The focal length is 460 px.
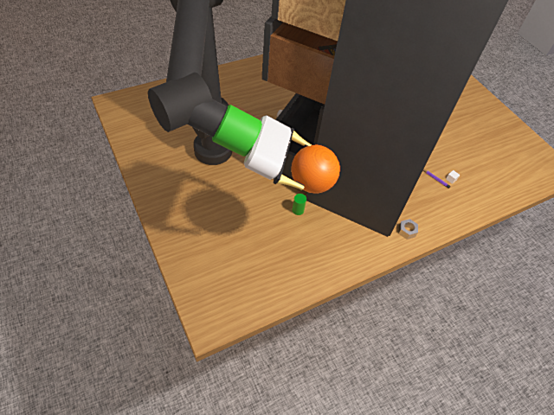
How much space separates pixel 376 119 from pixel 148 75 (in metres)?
1.936

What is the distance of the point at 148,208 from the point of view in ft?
3.405

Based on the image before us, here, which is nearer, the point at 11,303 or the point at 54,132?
the point at 11,303

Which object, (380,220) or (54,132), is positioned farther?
(54,132)

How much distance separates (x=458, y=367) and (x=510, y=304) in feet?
1.197

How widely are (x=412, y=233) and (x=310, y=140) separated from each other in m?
0.355

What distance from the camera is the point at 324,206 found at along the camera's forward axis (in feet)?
3.493

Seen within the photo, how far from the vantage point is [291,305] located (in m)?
0.924

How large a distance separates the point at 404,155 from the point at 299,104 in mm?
362

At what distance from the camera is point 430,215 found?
3.549 feet

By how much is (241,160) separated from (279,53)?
365 mm

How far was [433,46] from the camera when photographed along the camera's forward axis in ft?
2.192

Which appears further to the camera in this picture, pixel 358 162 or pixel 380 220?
pixel 380 220

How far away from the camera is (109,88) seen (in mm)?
2374

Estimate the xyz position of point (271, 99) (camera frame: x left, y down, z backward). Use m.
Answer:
(0.016, -0.302, -1.282)

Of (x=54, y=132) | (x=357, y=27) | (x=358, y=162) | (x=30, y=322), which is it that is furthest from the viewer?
(x=54, y=132)

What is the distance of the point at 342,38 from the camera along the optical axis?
2.389 ft

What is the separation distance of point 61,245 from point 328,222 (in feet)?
4.090

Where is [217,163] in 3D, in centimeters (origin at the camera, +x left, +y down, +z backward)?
(14.5, -10.7, -112.0)

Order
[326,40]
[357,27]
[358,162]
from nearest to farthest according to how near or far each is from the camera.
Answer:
[357,27]
[358,162]
[326,40]

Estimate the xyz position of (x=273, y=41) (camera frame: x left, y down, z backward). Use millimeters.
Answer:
(7, -297, -816)

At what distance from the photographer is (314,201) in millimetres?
1067

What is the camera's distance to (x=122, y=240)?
6.072 ft
